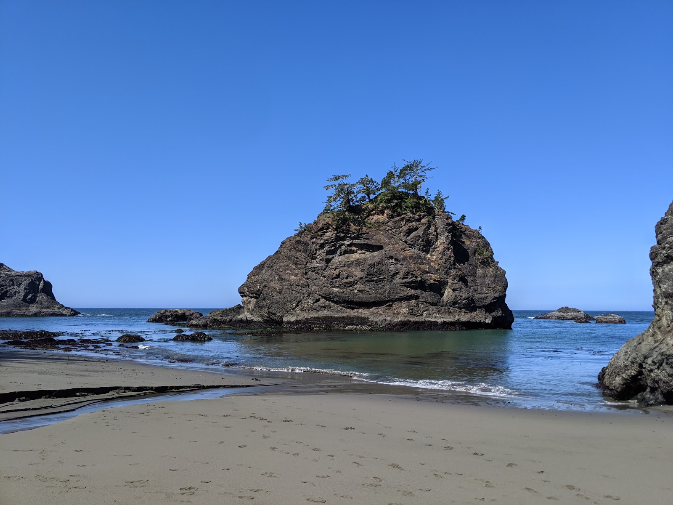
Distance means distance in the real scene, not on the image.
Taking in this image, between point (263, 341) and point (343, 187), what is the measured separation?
25089 millimetres

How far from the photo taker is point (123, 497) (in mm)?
4047

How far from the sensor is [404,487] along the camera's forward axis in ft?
14.9

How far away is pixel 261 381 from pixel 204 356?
976 centimetres

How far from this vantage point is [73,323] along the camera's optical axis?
6116cm

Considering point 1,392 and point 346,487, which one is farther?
point 1,392

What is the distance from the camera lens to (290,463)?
5.18 m

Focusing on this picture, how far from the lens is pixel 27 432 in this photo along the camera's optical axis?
244 inches

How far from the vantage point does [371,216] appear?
50.6m

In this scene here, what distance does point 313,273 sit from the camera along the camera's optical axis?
4875cm

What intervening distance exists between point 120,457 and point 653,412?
10543 millimetres

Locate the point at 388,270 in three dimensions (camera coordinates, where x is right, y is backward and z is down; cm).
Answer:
(572, -4562, 195)

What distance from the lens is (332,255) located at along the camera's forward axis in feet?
159

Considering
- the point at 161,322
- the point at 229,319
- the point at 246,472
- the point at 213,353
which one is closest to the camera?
the point at 246,472

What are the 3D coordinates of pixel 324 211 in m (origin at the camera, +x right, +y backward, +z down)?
(-1.49, -51.78, -5.08)

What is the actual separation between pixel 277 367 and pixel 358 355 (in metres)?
5.42

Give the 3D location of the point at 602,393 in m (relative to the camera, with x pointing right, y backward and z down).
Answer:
(7.44, -11.69, 3.95)

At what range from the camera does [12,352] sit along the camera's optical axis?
71.2 feet

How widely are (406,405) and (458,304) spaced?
37373 mm

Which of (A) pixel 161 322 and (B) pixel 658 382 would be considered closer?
(B) pixel 658 382

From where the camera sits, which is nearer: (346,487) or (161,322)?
(346,487)

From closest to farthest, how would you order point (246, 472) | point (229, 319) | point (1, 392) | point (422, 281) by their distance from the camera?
point (246, 472) → point (1, 392) → point (422, 281) → point (229, 319)

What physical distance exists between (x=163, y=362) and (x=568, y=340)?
103 ft
